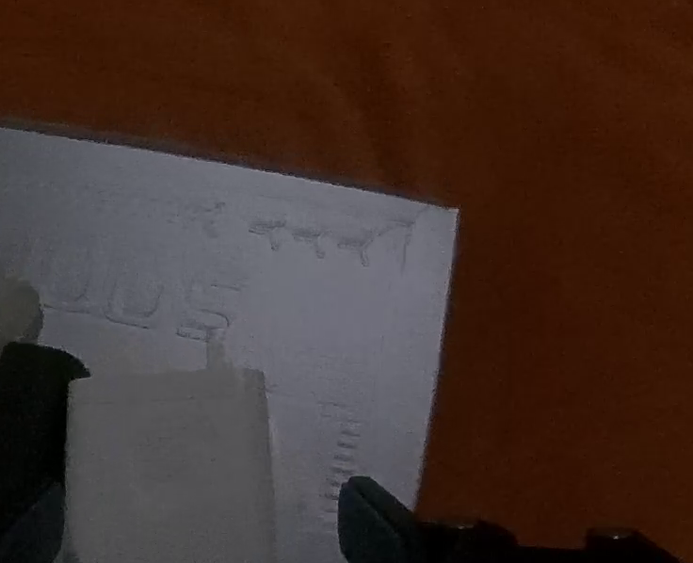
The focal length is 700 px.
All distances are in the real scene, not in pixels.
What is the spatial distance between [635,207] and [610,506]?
12.6 centimetres

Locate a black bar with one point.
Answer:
[7,435]

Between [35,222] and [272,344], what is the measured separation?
0.096m

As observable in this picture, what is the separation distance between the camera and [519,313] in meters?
0.257

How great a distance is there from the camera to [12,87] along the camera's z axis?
0.284m

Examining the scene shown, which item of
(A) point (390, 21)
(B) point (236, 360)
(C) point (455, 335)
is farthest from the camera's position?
(A) point (390, 21)

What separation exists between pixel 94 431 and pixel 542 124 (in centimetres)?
23.2

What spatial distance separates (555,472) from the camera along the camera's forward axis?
23.2 cm

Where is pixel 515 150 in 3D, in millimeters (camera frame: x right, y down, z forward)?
(73, -56, 290)

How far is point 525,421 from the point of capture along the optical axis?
23.9 centimetres

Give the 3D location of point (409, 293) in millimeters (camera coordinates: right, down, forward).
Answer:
(20, 4, 223)

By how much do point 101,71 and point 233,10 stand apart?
0.227 feet

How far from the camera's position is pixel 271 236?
23.0cm

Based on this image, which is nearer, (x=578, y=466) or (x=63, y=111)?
(x=578, y=466)

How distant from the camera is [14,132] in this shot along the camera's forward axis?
246 millimetres

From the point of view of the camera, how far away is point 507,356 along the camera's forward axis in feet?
0.816

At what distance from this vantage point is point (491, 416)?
9.39 inches

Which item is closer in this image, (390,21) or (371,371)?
(371,371)

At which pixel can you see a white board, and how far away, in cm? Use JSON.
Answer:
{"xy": [298, 294], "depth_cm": 22.1}

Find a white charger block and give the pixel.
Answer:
[176, 463]
